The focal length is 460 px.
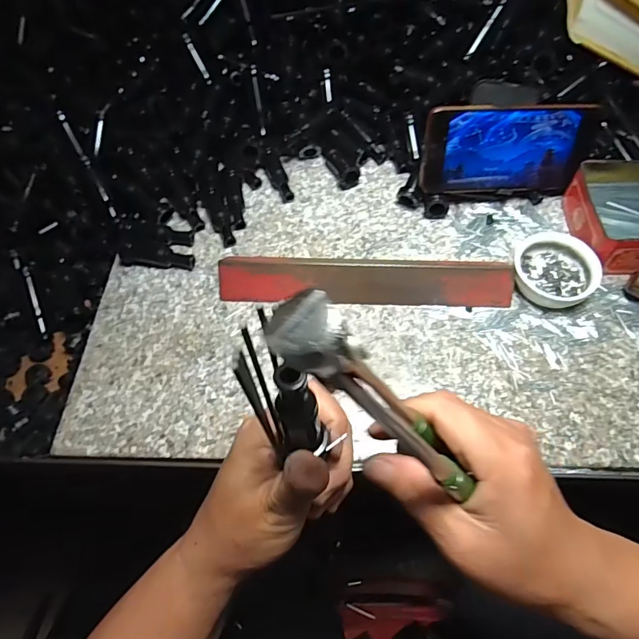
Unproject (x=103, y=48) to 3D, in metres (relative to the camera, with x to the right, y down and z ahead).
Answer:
(-0.254, -0.321, 0.573)

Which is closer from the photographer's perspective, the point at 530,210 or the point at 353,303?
the point at 353,303

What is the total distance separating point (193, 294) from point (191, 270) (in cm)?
2.7

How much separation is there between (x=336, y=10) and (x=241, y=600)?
58.8 cm

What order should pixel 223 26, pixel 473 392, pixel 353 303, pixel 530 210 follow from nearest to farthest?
pixel 473 392 → pixel 353 303 → pixel 530 210 → pixel 223 26

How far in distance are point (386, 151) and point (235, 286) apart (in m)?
0.230

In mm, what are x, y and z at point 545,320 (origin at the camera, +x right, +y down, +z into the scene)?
(201, 1, 393)

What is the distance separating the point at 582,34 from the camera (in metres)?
0.462

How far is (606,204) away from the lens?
44.1 centimetres

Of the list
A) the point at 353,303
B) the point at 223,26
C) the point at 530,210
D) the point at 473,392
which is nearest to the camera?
the point at 473,392

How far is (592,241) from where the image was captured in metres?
0.396

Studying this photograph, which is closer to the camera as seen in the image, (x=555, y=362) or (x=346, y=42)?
(x=555, y=362)

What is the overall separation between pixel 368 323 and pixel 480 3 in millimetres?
367

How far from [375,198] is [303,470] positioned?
1.153 feet

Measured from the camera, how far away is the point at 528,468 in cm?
19.2

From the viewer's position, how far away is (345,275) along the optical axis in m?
0.410

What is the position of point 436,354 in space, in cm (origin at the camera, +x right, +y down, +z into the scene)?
(10.1, 3.0, 38.5)

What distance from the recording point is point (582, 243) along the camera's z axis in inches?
15.87

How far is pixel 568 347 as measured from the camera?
380mm

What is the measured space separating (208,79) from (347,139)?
164mm

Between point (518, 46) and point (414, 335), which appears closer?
point (414, 335)

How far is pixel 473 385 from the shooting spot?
369 mm

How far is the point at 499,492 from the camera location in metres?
0.191
